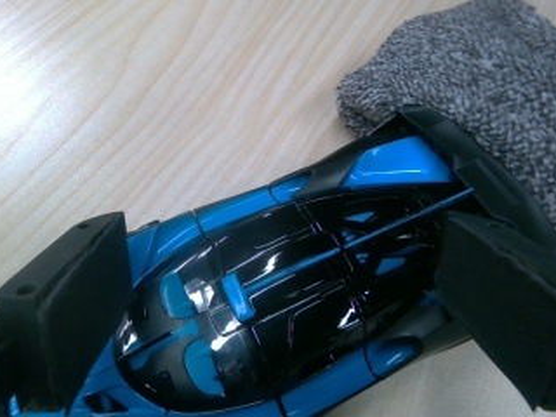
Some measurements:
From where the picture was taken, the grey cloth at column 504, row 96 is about 0.134 meters away.
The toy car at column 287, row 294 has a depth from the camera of 0.090 meters.
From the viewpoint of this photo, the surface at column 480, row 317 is 0.079 meters away.
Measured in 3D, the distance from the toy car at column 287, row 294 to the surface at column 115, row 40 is 0.154 meters.
